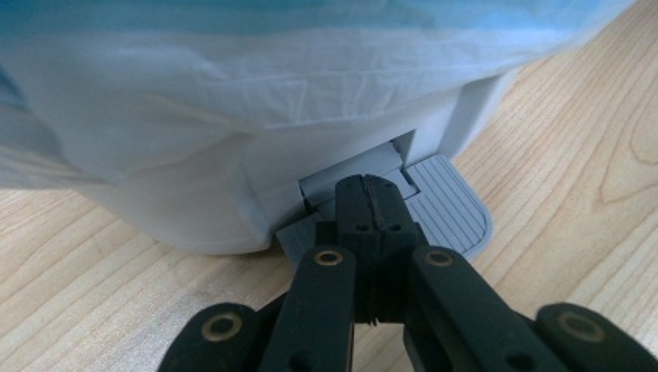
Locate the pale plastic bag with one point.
[233, 117]
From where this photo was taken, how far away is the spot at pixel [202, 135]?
About 4.7 cm from the camera.
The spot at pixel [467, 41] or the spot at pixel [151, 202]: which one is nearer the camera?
the spot at pixel [467, 41]
